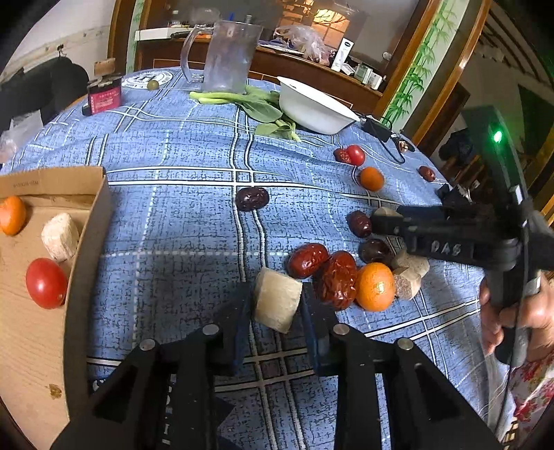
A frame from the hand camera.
(1) In standard image coordinates, where y grows downward, which of the dark date or the pale beige chunk has the smaller y value?
Solution: the dark date
(2) Turn the image a quarter turn anticlockwise: which of the dark date or the pale beige chunk is then nearer the right-hand edge?
Solution: the pale beige chunk
